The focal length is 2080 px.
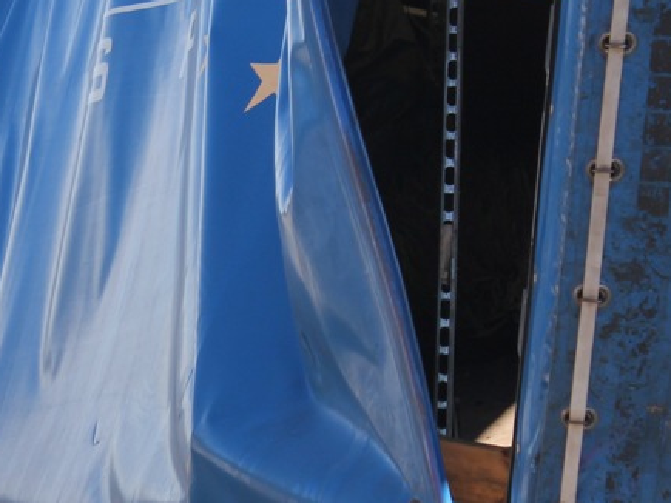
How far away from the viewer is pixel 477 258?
20.9 ft

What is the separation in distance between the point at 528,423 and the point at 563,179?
1.41 ft

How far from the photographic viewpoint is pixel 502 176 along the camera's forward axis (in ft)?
20.8

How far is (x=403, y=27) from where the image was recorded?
5.74 metres

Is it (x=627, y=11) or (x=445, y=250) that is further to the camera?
(x=445, y=250)

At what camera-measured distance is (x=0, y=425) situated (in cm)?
545

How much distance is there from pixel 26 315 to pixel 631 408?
219 centimetres

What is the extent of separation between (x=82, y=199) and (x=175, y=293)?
2.58 feet

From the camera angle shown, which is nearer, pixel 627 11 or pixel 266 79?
pixel 627 11

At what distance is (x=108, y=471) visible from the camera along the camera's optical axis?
4.62m

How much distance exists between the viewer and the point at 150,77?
15.7 ft

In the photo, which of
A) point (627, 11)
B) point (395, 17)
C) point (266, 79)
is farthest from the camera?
point (395, 17)

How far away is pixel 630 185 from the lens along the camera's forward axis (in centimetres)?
363

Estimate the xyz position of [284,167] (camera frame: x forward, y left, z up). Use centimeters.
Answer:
(410, 10, 17)

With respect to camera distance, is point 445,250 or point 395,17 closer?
point 445,250

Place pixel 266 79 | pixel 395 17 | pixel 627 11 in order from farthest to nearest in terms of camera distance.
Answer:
pixel 395 17, pixel 266 79, pixel 627 11

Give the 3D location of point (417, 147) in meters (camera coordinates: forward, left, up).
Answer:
(5.74, -0.22, 0.28)

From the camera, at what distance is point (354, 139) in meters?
4.07

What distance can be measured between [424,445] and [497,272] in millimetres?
2672

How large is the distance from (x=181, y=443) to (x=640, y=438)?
103 centimetres

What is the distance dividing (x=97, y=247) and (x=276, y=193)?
0.97 metres

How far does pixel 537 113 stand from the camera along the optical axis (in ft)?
20.8

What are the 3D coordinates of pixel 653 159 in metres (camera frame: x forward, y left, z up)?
(3.64, -0.54, 0.16)
